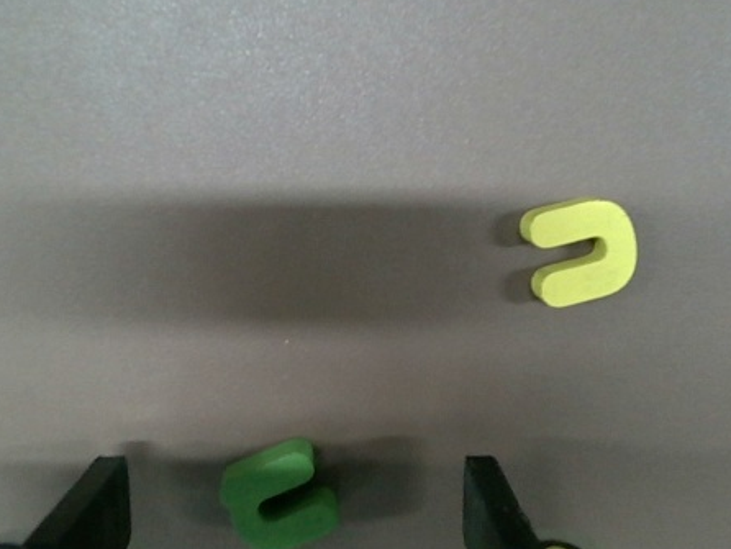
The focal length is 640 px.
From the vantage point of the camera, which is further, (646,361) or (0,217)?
(646,361)

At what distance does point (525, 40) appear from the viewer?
0.14m

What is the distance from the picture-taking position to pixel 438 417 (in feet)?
0.54

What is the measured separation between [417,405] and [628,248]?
0.208 ft

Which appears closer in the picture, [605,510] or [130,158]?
[130,158]

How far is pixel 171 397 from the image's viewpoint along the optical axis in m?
0.15

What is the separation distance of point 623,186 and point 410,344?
2.54 inches

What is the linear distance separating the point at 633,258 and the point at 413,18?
0.08m

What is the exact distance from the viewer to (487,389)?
0.16 metres

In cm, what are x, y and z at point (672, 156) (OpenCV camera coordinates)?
(7.4, -2.9, 15.5)

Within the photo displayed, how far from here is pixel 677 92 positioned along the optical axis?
151mm

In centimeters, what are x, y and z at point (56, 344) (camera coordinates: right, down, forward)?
(-7.4, 1.7, 14.9)

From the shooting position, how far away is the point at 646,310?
162mm

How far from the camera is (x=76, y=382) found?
0.15m

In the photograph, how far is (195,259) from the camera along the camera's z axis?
0.487 ft

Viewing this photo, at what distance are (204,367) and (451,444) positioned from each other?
2.57 inches

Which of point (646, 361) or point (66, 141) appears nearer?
point (66, 141)

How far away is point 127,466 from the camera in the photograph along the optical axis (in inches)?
6.06

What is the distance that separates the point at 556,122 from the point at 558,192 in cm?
1.7

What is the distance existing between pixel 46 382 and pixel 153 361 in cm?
2.6

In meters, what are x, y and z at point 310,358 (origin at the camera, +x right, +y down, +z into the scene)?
(-0.014, 0.020, 0.156)
